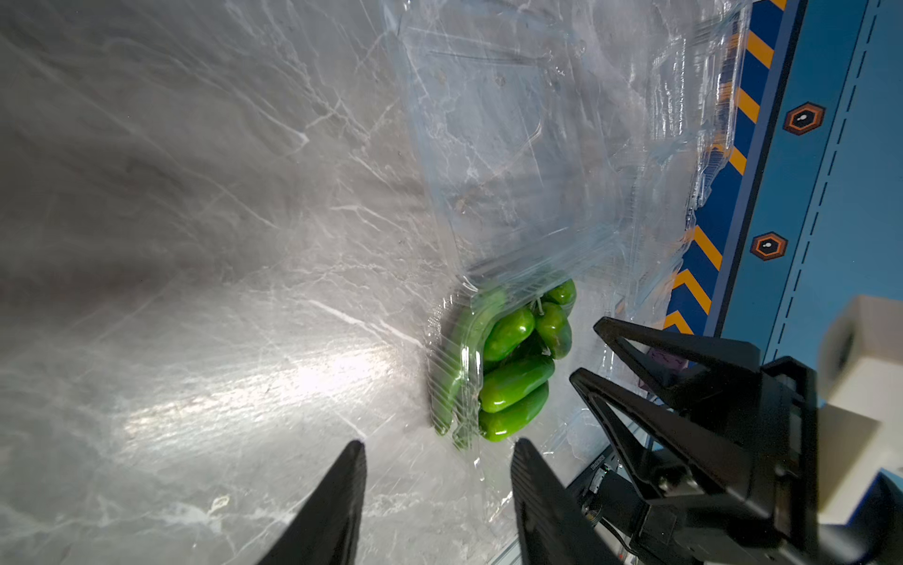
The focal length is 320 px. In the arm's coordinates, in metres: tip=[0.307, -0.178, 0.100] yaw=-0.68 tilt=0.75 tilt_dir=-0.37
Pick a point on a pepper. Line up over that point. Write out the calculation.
Pepper: at (506, 422)
Spot straight below the gripper: (329, 351)
Offset right in the picture ≈ 0.098 m
Offset up in the picture ≈ -0.069 m
Picture right, in the arm's axes = (cos(yaw), sin(yaw)) = (cos(-0.68), sin(-0.68)) = (0.778, -0.629)
Picture up, in the arm's axes = (-sin(yaw), cos(yaw)) = (0.629, 0.778)
Move = offset right × picture right + offset up × picture up = 0.098 × (0.778, -0.629) + (-0.069) × (0.629, 0.778) = (0.033, -0.115) m
Target = tip + move = (0.307, -0.178) + (0.033, -0.115) = (0.340, -0.293) m
Length of the move = √(0.033² + (-0.115)²) = 0.120 m
Lined up already (within 0.02 m)? 0.120 ≥ 0.02, so no
